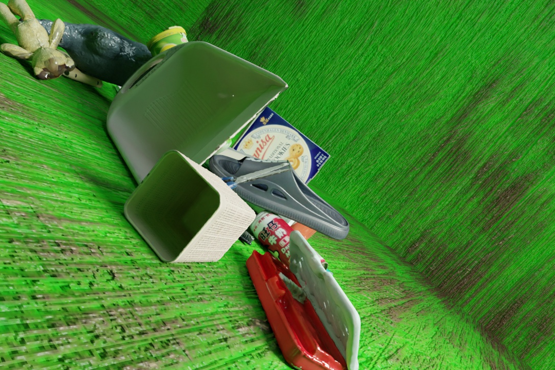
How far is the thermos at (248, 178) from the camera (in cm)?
95.4
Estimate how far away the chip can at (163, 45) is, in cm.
80.6
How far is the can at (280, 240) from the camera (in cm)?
75.5
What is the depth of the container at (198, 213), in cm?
52.0
